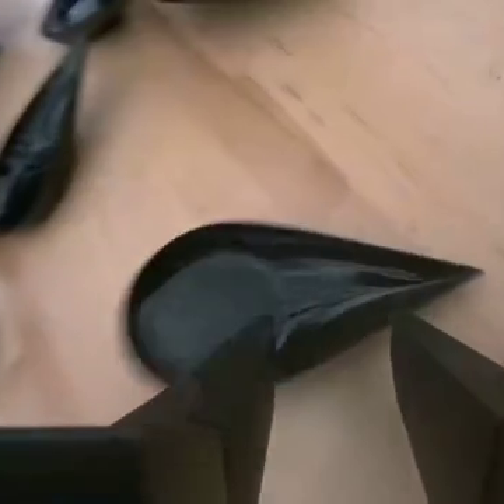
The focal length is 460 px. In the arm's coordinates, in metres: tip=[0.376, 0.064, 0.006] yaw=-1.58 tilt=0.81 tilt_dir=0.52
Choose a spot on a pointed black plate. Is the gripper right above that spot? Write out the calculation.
Pointed black plate: pixel (237, 272)
Where the gripper would land: (337, 332)
Error right in the image ~ -0.028 m
Error up in the image ~ 0.018 m
Image right, in the arm's axes = (cos(yaw), sin(yaw)) = (cos(-1.58), sin(-1.58)) = (-0.009, -1.000)
Image up, in the arm's axes = (-sin(yaw), cos(yaw)) = (1.000, -0.009)
Move = error right * image right + error up * image up = -0.028 * (-0.009, -1.000) + 0.018 * (1.000, -0.009) = (0.018, 0.028) m
Goal = tip + move = (0.376, 0.064) + (0.018, 0.028) = (0.394, 0.092) m
Distance to move = sqrt(0.018**2 + 0.028**2) = 0.033 m
Lined up (within 0.02 m)? 0.033 >= 0.02, so no
